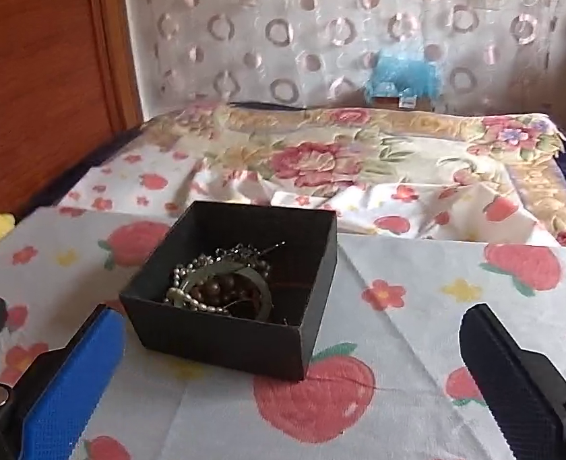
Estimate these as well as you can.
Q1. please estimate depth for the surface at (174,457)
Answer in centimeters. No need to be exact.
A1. 22

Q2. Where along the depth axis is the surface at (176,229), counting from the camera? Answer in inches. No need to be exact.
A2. 13

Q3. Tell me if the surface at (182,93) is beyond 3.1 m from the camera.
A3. no

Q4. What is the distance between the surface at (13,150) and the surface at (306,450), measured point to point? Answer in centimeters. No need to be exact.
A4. 107

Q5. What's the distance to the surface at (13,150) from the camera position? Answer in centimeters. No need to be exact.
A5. 93

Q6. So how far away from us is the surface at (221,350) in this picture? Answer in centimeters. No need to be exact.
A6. 26

